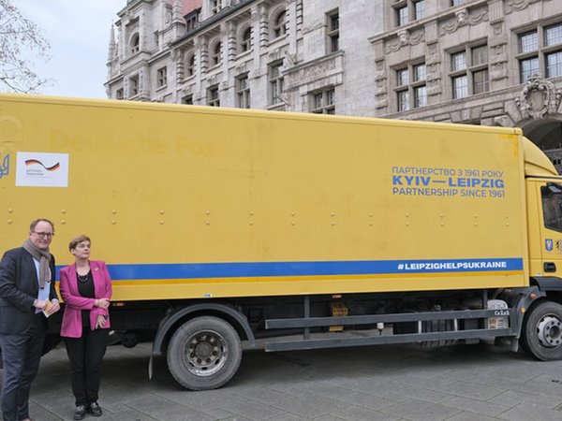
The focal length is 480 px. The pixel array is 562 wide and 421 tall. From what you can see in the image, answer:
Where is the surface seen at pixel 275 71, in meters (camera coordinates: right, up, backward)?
(-0.30, 8.13, -28.11)

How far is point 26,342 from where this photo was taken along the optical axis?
14.6 feet

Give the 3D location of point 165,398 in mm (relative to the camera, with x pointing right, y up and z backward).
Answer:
(-1325, -2152, -5512)

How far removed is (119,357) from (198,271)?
3.01 metres

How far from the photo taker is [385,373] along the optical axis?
21.6ft

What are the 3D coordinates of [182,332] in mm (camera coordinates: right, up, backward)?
(-1179, -1458, -5738)

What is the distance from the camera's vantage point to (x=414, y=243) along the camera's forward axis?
648cm

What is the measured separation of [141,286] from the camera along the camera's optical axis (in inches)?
219

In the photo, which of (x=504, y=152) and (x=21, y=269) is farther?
(x=504, y=152)

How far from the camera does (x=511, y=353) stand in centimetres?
775

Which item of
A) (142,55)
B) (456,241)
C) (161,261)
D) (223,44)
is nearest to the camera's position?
(161,261)

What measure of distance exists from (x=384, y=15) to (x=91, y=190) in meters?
19.2

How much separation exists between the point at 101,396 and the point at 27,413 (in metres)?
1.16

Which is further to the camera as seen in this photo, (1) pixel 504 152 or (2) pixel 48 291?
(1) pixel 504 152

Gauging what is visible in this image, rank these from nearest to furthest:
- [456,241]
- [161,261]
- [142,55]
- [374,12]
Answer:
[161,261] < [456,241] < [374,12] < [142,55]

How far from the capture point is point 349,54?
22.6 metres

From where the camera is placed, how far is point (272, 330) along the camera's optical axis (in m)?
6.44

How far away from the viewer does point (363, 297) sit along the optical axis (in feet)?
21.8

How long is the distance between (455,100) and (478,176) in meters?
12.7

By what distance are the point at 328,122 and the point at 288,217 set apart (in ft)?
4.45

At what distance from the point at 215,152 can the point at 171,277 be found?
5.20 ft

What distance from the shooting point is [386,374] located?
257 inches

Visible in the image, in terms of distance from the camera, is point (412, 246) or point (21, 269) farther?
point (412, 246)
